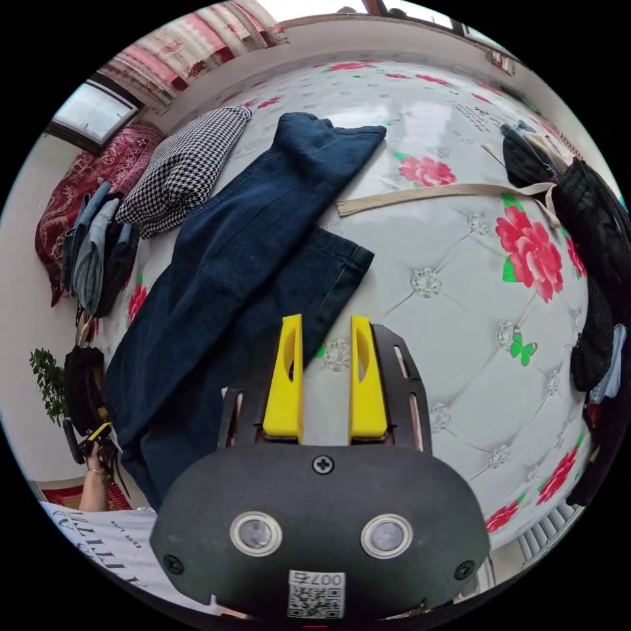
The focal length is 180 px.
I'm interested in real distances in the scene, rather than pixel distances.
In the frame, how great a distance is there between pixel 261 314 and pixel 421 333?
0.194 m

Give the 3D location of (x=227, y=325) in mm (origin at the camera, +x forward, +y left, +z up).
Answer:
(234, 121, -5)

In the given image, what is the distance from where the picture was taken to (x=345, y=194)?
0.225m

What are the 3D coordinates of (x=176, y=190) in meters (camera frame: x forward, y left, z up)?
(0.247, 0.280, 0.260)

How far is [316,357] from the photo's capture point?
208 mm

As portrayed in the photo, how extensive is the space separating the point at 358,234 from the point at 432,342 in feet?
0.506

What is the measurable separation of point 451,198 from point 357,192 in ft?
0.454

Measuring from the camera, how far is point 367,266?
0.198 metres

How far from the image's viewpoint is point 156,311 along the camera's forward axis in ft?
0.980

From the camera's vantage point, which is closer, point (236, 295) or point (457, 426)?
point (457, 426)

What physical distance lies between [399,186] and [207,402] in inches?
16.86

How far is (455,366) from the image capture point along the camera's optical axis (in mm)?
164

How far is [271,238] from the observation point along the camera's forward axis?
230 mm

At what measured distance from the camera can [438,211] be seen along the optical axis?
187 millimetres

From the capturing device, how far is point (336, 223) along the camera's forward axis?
0.732ft

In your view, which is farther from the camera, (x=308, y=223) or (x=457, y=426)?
(x=308, y=223)

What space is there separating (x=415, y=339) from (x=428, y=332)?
1.6 cm

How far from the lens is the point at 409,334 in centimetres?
18.3

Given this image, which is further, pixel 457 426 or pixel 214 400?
pixel 214 400

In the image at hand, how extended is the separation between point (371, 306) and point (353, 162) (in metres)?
0.224

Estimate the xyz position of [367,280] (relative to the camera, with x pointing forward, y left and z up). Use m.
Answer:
(0.203, -0.058, 0.046)
